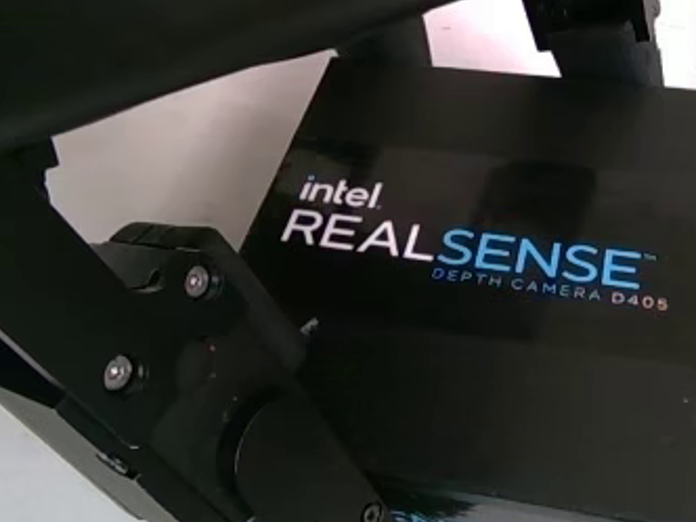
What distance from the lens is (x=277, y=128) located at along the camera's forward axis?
0.758 ft

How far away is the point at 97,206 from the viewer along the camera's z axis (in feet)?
0.709

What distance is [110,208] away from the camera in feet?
0.708

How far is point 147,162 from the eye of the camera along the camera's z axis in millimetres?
223

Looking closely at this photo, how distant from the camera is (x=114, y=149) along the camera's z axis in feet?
0.733

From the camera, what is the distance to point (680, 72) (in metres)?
0.256

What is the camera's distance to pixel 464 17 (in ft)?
0.855

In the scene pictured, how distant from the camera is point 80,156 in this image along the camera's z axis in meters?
0.221
